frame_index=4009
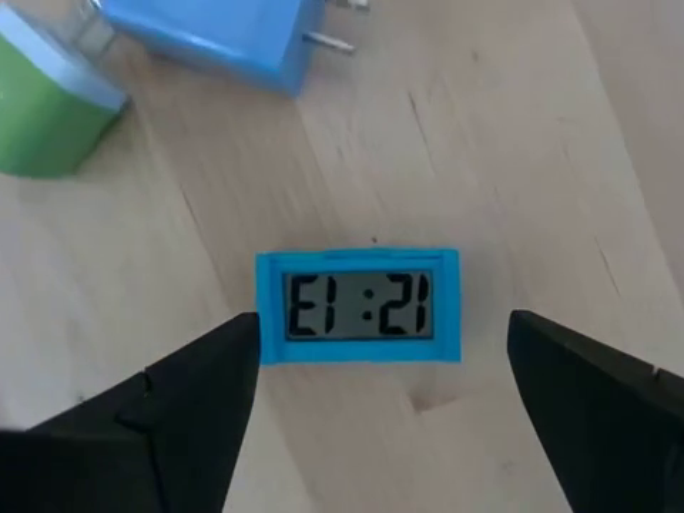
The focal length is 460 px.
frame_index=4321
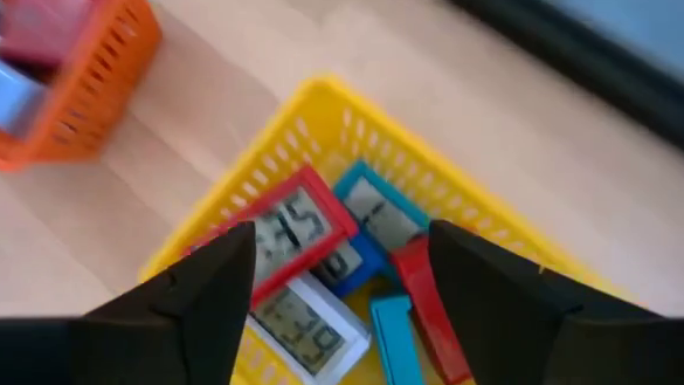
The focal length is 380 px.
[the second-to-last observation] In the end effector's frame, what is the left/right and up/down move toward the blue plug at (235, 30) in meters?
0.041 to the left, then 0.069 up

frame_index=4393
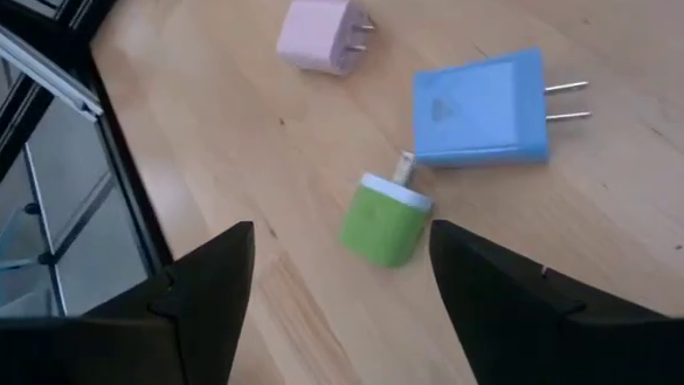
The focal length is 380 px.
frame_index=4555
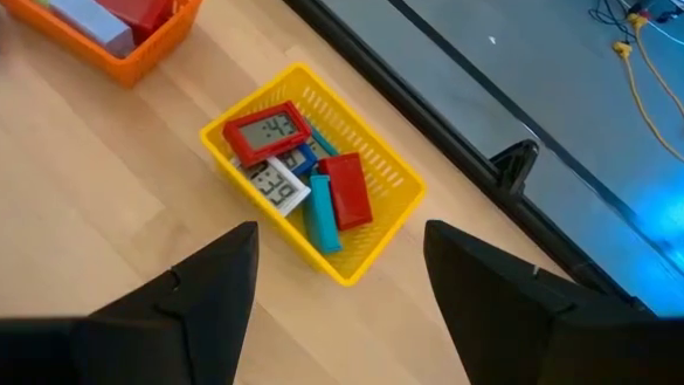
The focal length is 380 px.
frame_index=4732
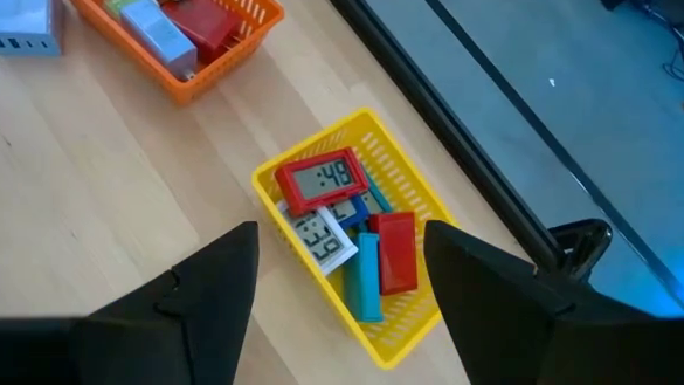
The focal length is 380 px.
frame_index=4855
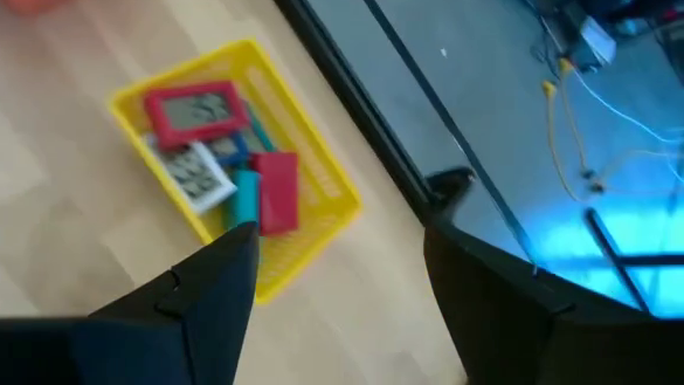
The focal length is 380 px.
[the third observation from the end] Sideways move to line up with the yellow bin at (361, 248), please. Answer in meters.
0.029 to the right

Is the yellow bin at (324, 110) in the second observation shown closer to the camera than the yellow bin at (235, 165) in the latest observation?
Yes

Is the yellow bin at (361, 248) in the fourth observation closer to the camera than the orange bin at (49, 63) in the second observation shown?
No

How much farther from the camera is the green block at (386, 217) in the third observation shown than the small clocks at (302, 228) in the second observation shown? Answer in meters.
0.027

